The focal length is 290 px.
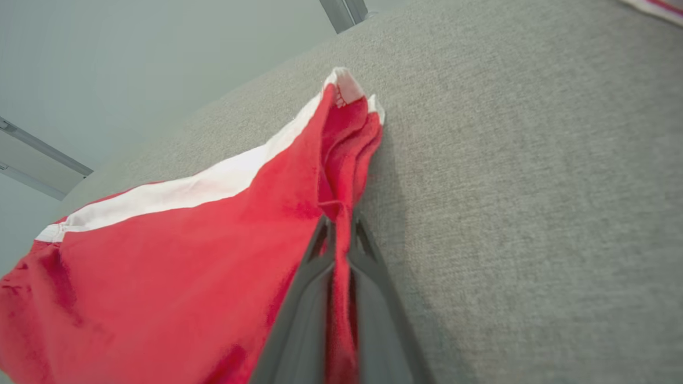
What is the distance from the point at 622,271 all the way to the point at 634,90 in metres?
0.075

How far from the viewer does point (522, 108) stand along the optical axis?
12.8cm

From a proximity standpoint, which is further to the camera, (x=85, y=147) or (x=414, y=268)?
(x=85, y=147)

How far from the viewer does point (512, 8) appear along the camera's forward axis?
0.550 feet

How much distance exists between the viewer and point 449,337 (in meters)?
0.095

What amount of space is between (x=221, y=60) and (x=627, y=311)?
0.668 meters

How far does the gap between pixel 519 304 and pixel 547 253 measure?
2.0 centimetres

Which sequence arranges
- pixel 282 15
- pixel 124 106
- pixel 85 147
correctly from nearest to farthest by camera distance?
pixel 282 15 → pixel 124 106 → pixel 85 147

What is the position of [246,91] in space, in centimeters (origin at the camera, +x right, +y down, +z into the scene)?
(-9.9, -10.4, 29.2)

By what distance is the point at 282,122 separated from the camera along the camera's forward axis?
0.689 ft

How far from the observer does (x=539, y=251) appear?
9.6 cm

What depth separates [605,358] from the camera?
0.076 m

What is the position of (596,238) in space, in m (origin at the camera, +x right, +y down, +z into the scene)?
(0.081, 0.015, 0.091)

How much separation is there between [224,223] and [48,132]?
0.958m

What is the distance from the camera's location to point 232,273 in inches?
5.15

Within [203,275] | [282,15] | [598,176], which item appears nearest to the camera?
[598,176]

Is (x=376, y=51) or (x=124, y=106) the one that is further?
(x=124, y=106)

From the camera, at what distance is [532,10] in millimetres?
159

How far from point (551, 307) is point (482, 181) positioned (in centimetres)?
5.0

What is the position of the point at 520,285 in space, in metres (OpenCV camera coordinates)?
(0.058, 0.030, 0.094)

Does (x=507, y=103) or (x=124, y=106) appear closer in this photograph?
(x=507, y=103)

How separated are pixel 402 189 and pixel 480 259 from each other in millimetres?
44

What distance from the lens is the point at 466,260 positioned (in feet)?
0.343
